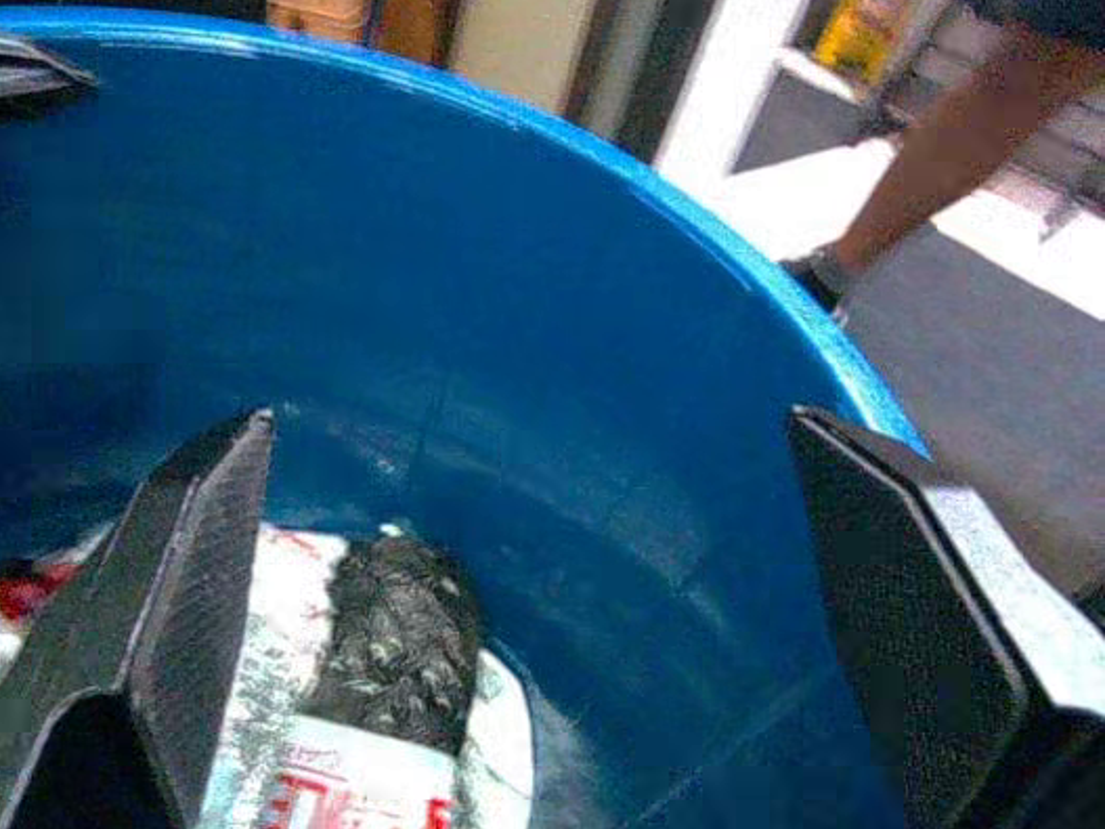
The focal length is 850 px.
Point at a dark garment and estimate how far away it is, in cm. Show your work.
Location: (391, 643)
Edges: (378, 733), (426, 544)
Apparent size = sqrt((426 - 378)^2 + (733 - 544)^2) = 195 px
Real size ≈ 7.4 cm
Depth = focal length * real size / apparent size = 850 * 7.4 / 195 = 32.3 cm
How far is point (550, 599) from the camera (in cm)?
31.5
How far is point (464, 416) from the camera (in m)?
0.319
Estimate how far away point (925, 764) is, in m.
0.076
